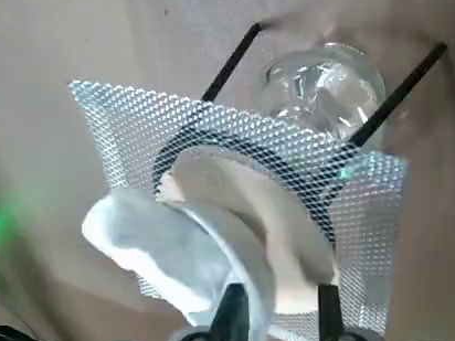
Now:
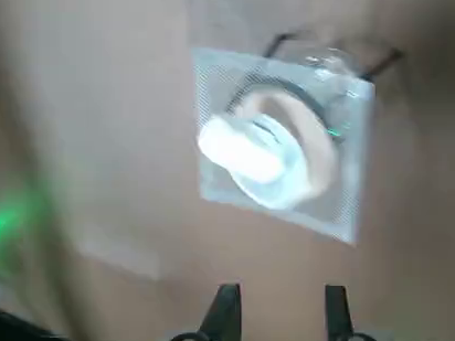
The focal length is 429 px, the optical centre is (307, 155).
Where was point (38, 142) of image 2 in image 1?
out of view
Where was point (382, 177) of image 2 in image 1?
[414, 221]
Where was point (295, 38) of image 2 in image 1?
[277, 27]
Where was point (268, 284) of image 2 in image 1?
hidden
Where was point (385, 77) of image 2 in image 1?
[419, 87]
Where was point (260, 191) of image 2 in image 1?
hidden
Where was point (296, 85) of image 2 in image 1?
[261, 146]
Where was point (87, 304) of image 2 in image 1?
[77, 326]
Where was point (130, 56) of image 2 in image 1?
[64, 58]
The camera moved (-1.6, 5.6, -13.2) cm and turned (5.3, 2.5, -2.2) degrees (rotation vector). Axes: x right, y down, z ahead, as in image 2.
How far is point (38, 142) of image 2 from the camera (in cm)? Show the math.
In image 1: out of view, so can't triangulate
Estimated depth ≈ 62.7 cm
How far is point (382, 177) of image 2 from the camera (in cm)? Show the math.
In image 1: (414, 221)
Lens distortion: small
With the camera's turn undone = (414, 221) rotated by (-5.3, -2.5, 2.2) degrees = (393, 265)
Disparity in y = 265 − 177 = 88 px
Pixels from centre = 265 − 155 = 110 px
Depth = (focal length × move down − pixels from centre × move ahead) / disparity = (429 × 5.6 − 110 × (-13.2)) / 88 = (2402.4 − (-1452)) / 88 = 3854.4 / 88 = 43.8 cm
